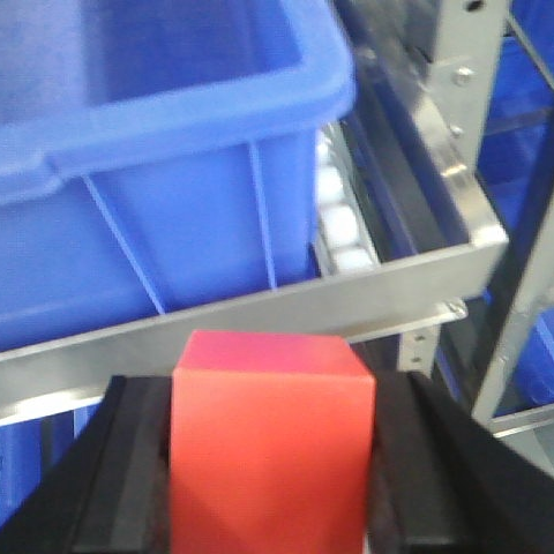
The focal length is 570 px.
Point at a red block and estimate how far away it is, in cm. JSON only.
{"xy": [271, 424], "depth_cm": 9.4}
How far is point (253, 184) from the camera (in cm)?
25.7
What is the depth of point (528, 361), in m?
0.916
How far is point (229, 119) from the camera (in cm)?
20.7
